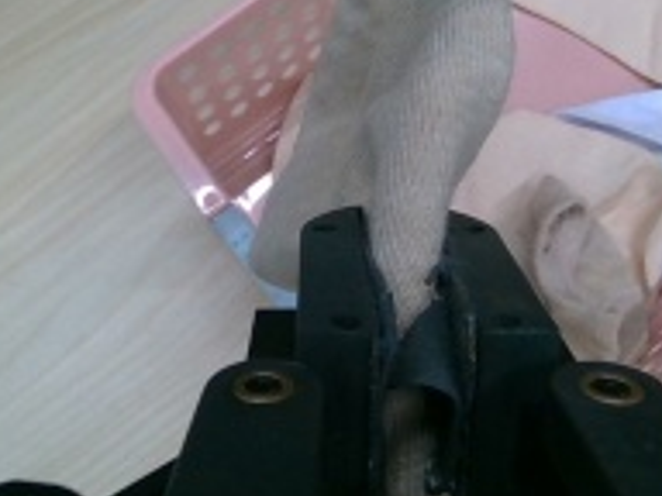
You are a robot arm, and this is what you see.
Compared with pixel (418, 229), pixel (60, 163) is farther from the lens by 26.3 cm.
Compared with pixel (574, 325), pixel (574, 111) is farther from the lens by 6.1 cm.
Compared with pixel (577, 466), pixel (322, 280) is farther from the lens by 2.5 cm.
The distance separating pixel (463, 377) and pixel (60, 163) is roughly 32.0 cm.
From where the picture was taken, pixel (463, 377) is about 8.4 cm away.
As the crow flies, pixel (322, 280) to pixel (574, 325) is 20.9 cm.
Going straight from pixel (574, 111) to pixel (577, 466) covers 29.8 cm.
